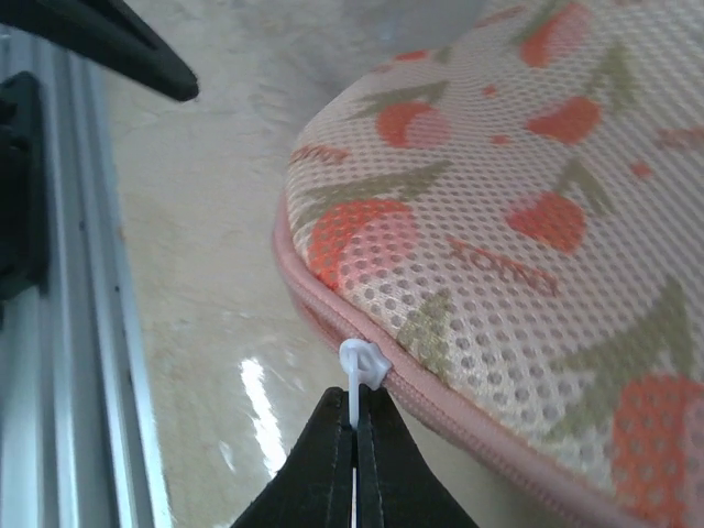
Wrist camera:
the depth at point column 35, row 356 in centimeters? Answer: 21.9
Tell me the distance between point column 386, row 221 and point column 52, row 435. Answer in centimeters. Answer: 20.1
Which is the closer of the two, point column 52, row 435 or point column 386, row 221? Answer: point column 386, row 221
Is the camera closer to point column 36, row 304 than to point column 47, row 455? Answer: No.
How far back from the lens is point column 383, row 287 in centimeters? Answer: 8.2
what is distance of point column 414, row 282 to the camera
Answer in centimeters. Answer: 8.2
What is the true 3D distance from point column 414, row 282 to point column 35, row 356 in centimeters? Answer: 22.7
